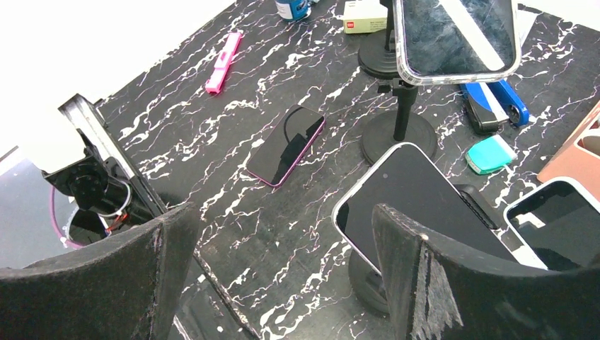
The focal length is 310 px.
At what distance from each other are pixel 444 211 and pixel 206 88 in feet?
1.72

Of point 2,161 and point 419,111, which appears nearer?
point 419,111

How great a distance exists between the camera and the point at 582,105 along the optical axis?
443 mm

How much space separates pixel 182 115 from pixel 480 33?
52.7 centimetres

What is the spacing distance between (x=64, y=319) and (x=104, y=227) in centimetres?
53.3

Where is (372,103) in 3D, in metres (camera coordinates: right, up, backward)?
(0.121, 0.117, -0.516)

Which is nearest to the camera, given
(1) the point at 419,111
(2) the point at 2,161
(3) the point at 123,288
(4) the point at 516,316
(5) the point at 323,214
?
(4) the point at 516,316

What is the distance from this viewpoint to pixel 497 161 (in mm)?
412

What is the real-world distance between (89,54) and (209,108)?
307 mm

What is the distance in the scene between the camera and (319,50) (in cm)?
59.6

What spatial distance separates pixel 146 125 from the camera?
60.0 cm

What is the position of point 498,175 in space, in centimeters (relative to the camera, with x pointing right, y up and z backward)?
(27.6, -0.3, -42.4)

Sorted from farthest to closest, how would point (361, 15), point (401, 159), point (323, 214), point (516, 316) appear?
point (361, 15), point (323, 214), point (401, 159), point (516, 316)

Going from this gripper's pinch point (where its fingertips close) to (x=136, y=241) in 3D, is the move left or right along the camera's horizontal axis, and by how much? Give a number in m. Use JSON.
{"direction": "left", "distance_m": 0.042}

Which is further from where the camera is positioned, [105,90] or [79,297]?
[105,90]

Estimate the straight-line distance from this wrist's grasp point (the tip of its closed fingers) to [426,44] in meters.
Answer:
0.14

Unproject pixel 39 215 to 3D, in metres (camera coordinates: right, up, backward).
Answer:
(-0.482, -0.078, -0.560)

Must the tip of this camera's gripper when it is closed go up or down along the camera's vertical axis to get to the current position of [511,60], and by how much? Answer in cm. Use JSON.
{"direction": "up", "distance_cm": 8.8}

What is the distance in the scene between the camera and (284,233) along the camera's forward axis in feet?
1.47

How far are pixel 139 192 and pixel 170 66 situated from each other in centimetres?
29.7

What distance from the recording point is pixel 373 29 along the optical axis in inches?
22.75

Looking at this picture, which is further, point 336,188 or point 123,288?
point 336,188

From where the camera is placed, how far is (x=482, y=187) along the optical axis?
42.1 cm

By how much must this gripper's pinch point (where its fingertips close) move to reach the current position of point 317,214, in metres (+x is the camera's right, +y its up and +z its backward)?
(0.033, -0.043, -0.303)

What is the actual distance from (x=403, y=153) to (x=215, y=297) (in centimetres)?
35.9

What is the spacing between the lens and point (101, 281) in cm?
7.5

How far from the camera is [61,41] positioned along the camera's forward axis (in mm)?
598
